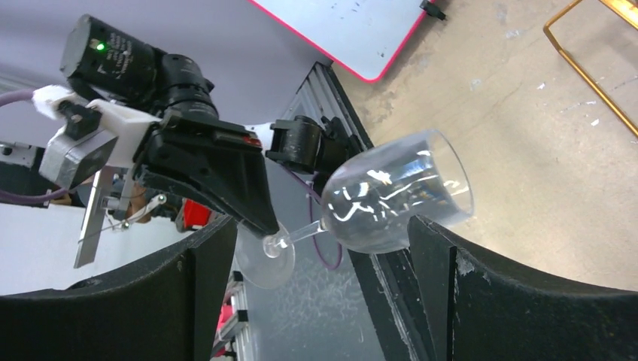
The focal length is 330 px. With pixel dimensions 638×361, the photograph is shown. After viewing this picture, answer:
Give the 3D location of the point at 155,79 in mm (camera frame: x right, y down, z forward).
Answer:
(-162, -101, 309)

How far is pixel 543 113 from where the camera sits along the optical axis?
13.91 inches

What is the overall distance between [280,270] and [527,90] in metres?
0.34

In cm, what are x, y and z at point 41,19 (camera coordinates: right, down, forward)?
(-49.7, -29.2, 56.7)

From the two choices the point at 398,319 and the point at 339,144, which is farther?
the point at 339,144

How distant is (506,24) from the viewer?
40.9cm

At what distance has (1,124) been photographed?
804mm

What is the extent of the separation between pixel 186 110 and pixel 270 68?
0.51 metres

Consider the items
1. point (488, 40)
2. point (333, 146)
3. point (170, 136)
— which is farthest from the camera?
point (333, 146)

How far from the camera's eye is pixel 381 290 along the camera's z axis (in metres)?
0.48

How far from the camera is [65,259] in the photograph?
230.0cm

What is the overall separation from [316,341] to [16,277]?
8.302 feet

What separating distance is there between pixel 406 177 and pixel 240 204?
157 millimetres

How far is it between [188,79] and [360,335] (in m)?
0.42

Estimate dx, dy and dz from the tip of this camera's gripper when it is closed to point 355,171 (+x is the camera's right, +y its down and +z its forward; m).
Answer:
(0.021, -0.024, 0.056)

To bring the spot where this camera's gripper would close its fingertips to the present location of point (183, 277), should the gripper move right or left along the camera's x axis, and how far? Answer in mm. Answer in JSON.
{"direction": "left", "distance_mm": 39}

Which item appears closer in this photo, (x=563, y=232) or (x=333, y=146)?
(x=563, y=232)

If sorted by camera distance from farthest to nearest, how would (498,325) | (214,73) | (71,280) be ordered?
1. (71,280)
2. (214,73)
3. (498,325)

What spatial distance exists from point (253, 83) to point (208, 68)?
10.4 centimetres

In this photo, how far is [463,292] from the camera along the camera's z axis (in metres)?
0.09

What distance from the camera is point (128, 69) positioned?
0.28m

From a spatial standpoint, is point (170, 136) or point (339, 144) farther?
point (339, 144)

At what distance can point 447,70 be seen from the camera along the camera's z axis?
471mm

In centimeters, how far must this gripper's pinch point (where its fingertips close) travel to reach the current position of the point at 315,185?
51.2

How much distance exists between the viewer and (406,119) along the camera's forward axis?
0.52 metres

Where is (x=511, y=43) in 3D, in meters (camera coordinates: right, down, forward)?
(0.230, -0.176, 0.398)

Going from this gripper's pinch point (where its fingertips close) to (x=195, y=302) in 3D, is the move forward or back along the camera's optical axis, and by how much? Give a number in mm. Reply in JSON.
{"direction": "back", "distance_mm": 49}
